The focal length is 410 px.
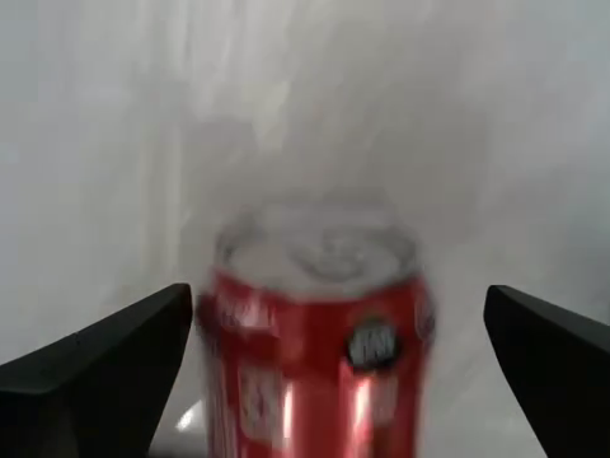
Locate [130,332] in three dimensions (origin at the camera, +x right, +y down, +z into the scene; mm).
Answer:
(-33, 19, 75)

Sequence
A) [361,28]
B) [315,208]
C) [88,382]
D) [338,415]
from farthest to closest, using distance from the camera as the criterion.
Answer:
[315,208], [361,28], [338,415], [88,382]

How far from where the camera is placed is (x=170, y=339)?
9.2cm

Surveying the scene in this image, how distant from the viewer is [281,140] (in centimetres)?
13.9

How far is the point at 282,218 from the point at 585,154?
0.103 meters

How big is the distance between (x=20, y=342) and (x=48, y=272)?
1.71 inches

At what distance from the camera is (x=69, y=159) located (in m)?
0.144

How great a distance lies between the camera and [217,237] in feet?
0.507

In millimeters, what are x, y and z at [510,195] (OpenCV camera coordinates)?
(70, -12, 145)

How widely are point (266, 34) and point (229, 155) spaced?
1.59 inches

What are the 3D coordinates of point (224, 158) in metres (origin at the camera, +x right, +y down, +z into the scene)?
(-0.028, -0.024, 0.142)

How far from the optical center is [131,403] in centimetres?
7.6

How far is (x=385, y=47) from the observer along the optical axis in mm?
127

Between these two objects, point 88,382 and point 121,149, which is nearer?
point 88,382

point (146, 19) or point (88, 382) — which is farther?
point (146, 19)

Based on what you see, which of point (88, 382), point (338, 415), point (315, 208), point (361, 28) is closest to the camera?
point (88, 382)

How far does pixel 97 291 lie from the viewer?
16.6 cm

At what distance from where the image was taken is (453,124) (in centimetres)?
13.6

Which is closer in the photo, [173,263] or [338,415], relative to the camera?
[338,415]

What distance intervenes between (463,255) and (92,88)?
0.468ft

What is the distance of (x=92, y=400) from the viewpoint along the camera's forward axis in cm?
6.3

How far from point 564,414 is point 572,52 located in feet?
0.341

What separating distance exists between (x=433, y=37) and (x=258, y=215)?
8.1 centimetres
